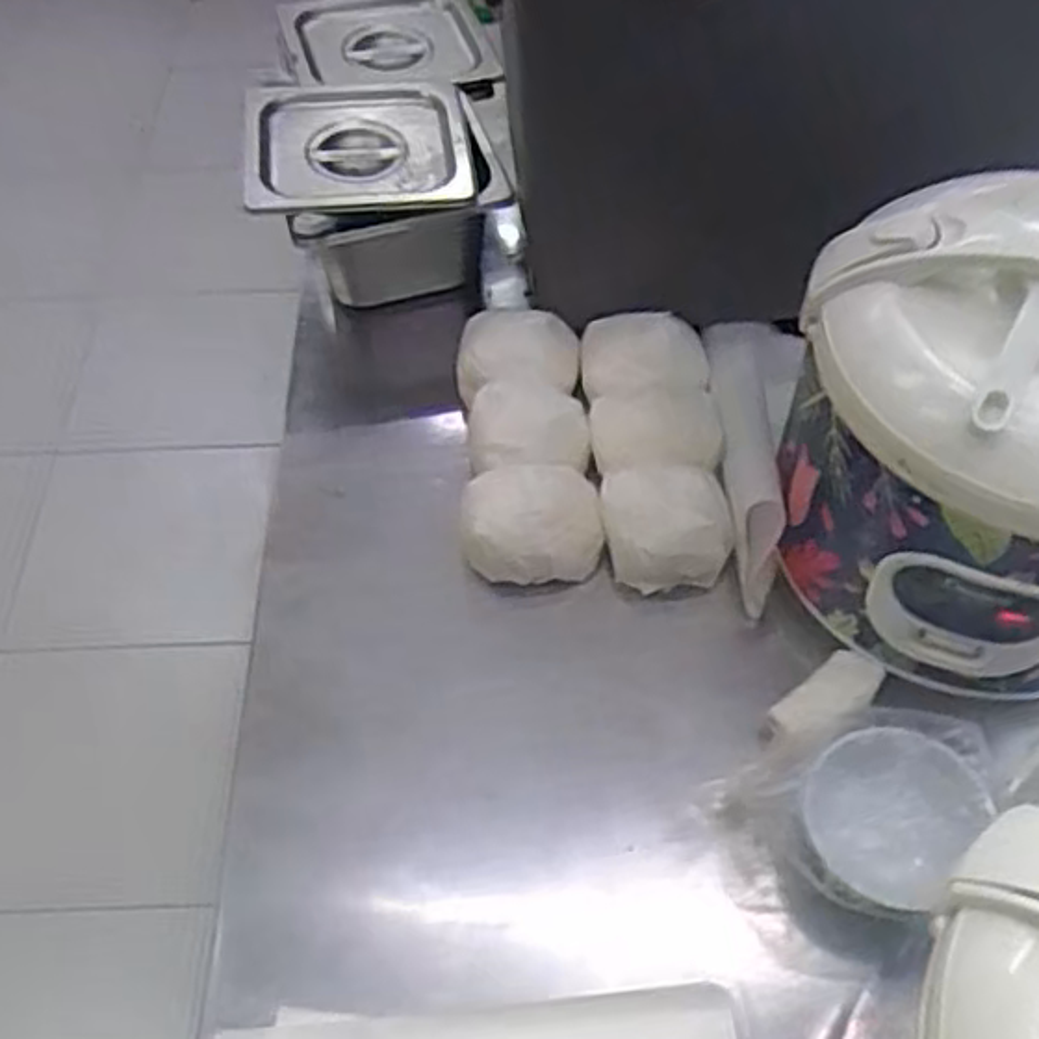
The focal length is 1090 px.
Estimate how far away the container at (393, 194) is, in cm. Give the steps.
Edge pixels: (242, 194), (513, 194)
Physical size: about 22.8 cm
Size in the image = 513 - 242 = 271 px
Depth = focal length * physical size / size in the image = 1090 * 22.8 / 271 = 91.7 cm
